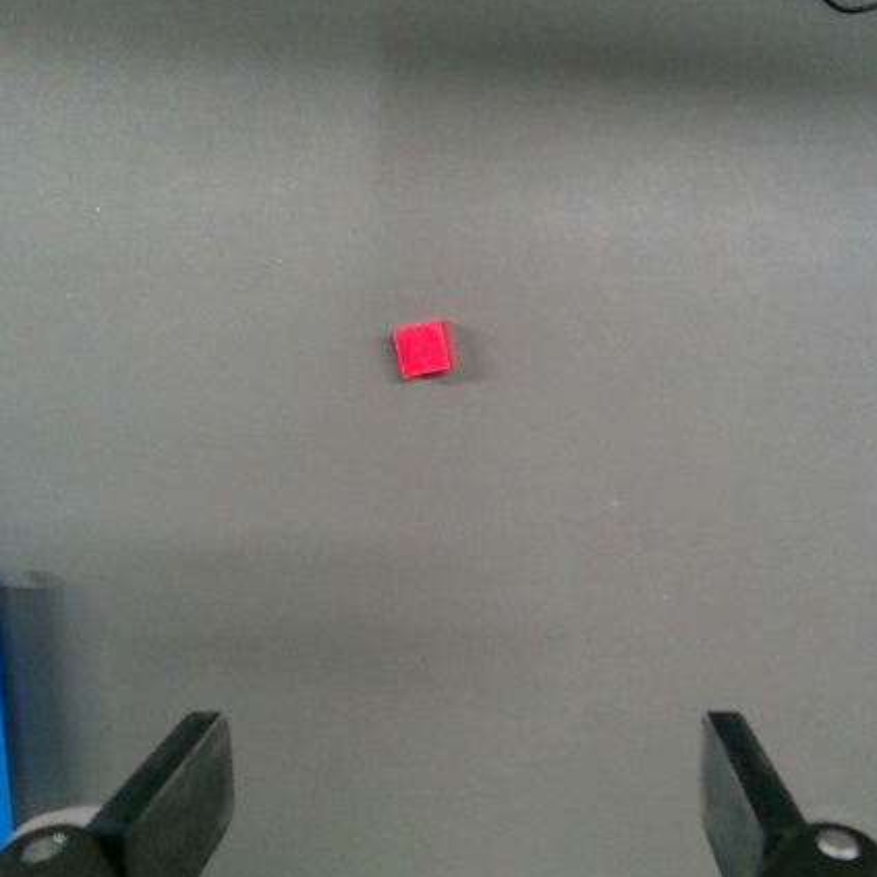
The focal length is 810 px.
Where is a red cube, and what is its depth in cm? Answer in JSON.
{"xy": [426, 351], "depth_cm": 58.0}
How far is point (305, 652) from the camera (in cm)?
66.0
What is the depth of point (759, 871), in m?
0.106
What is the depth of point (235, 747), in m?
0.677
